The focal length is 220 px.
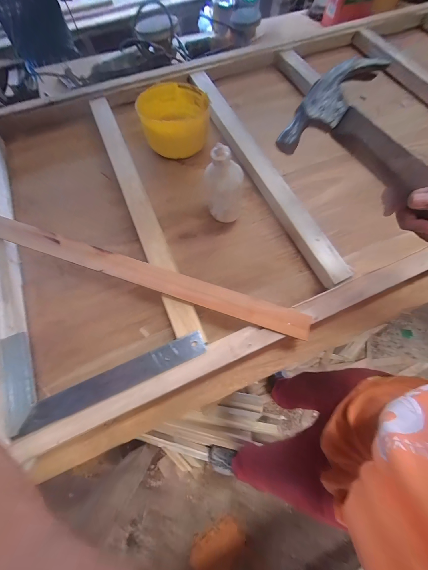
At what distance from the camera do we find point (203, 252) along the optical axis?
0.466 metres

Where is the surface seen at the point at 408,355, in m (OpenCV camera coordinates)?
(1.297, 0.470, 1.444)

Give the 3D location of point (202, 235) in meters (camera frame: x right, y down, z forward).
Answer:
(-0.025, -0.110, 0.479)

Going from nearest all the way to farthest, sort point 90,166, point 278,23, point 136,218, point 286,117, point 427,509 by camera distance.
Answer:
point 427,509 < point 136,218 < point 90,166 < point 286,117 < point 278,23

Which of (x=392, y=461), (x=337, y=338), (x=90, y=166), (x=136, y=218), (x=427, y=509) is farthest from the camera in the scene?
(x=90, y=166)

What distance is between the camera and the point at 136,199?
18.26 inches

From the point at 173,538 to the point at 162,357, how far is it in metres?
1.409

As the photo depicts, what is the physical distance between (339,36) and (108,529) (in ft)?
7.662

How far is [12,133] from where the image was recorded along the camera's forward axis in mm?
586

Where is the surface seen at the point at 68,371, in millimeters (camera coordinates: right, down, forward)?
(-255, 152, 385)

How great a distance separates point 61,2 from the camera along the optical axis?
1.241m

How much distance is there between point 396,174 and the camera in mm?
224

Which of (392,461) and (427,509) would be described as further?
(392,461)

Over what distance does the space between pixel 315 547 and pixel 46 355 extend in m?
1.615

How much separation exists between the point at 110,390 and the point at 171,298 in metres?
0.169

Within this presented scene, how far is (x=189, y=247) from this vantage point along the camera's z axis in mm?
468

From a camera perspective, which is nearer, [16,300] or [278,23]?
[16,300]

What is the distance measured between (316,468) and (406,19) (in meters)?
1.445

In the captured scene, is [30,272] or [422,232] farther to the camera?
[30,272]

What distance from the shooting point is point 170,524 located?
114.7 cm

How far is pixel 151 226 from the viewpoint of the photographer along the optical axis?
0.447 m

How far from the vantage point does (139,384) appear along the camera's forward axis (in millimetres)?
336

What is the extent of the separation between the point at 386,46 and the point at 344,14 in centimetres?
37.1
